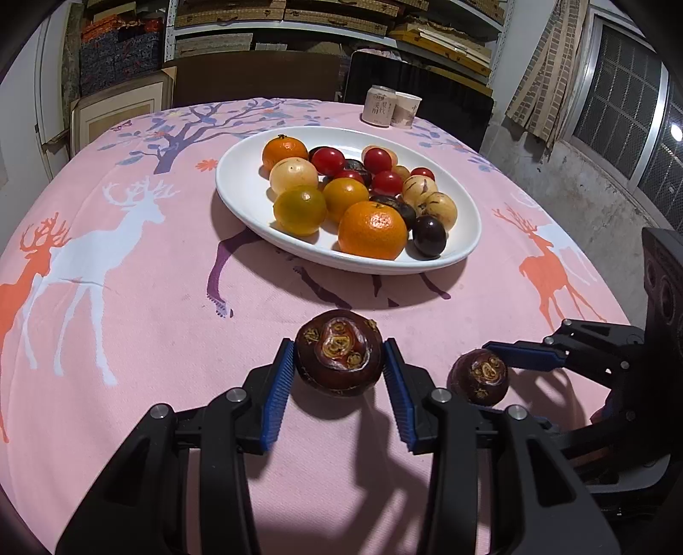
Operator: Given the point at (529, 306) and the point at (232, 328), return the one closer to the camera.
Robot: The point at (232, 328)
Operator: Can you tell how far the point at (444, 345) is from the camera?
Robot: About 0.165 m
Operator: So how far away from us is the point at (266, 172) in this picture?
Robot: About 0.251 m
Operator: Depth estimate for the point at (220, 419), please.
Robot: About 0.065 m
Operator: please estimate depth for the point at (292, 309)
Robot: About 0.162 m
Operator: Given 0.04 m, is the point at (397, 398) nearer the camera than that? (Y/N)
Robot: N
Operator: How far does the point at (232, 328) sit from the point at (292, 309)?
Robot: About 0.039 m
